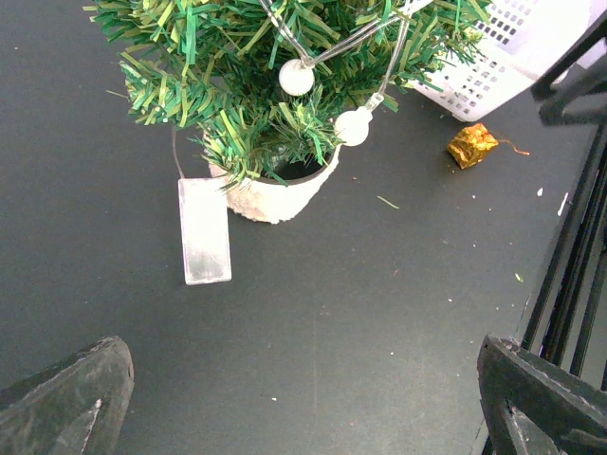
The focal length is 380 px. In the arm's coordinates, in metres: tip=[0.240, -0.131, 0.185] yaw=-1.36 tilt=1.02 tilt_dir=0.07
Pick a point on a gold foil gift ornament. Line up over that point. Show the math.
Gold foil gift ornament: pixel (472, 142)
Where the gripper would land: (247, 419)
Gap right in the picture ≈ 0.211 m
Gap up in the picture ≈ 0.266 m
Picture right, in the arm's axes = (cos(yaw), sin(yaw)) = (cos(-1.36), sin(-1.36)) = (0.209, -0.978)
Picture up, in the arm's axes = (-sin(yaw), cos(yaw)) = (0.978, 0.209)
Move = gap right × picture right + gap up × picture up = 0.211 × (0.209, -0.978) + 0.266 × (0.978, 0.209) = (0.304, -0.151) m
Goal = tip + move = (0.240, -0.131) + (0.304, -0.151) = (0.544, -0.282) m
Distance to move = √(0.304² + (-0.151)²) = 0.339 m
Already lined up (within 0.02 m)? 0.339 ≥ 0.02, so no
